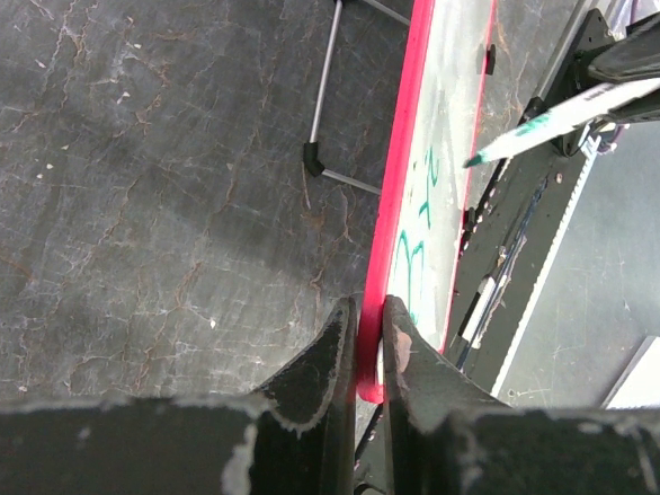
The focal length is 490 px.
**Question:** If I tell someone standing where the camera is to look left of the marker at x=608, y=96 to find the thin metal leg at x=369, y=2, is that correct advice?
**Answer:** Yes.

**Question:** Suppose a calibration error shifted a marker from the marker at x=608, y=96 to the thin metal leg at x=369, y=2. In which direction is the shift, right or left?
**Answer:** Left.

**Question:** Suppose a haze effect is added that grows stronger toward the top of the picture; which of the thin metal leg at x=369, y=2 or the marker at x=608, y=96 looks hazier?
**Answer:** The thin metal leg.

